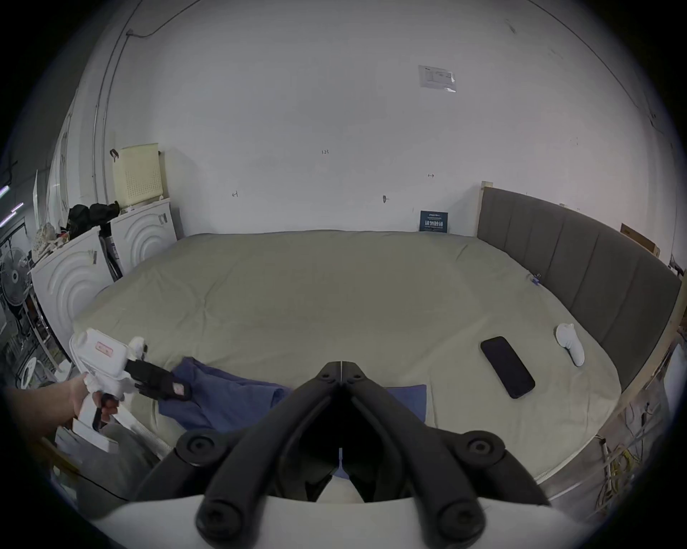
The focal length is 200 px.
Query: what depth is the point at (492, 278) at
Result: approximately 56.8 centimetres
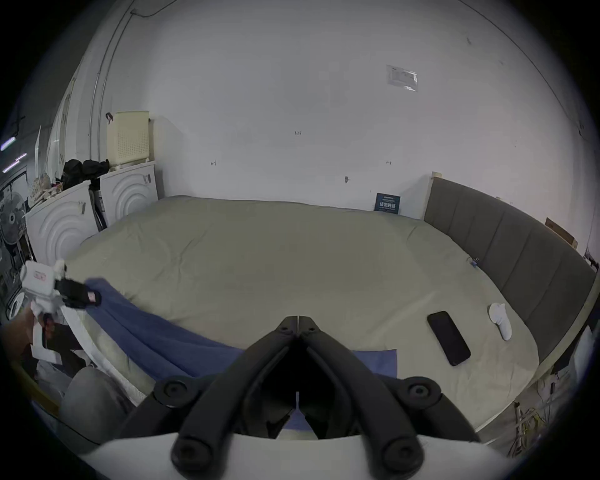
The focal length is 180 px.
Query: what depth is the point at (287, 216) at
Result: approximately 90.7 centimetres
